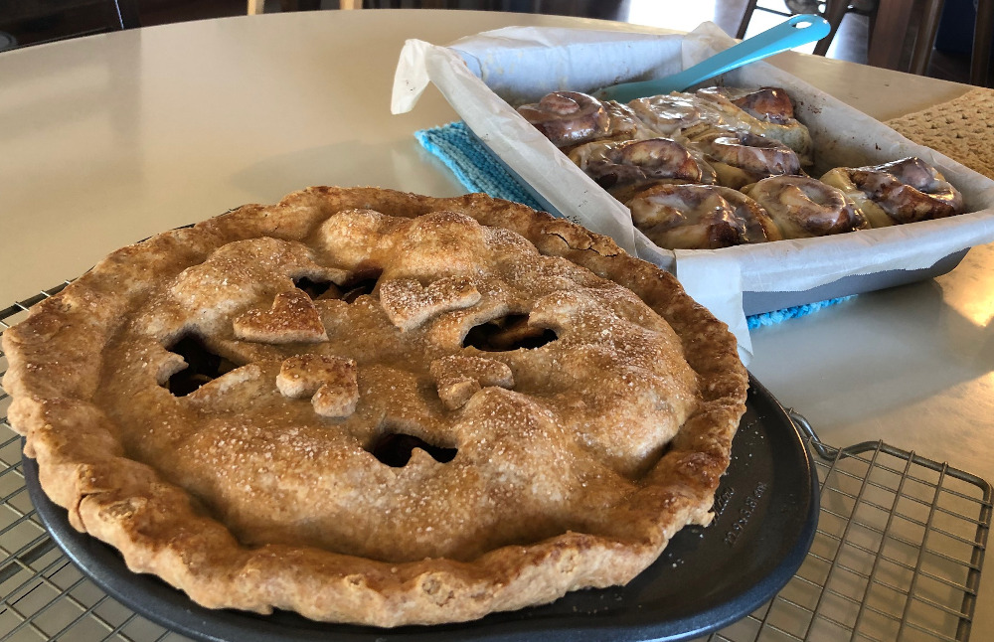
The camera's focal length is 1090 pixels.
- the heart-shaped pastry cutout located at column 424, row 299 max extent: 4 cm
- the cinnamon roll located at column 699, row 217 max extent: 8 cm
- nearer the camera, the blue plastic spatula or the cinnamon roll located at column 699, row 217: The cinnamon roll
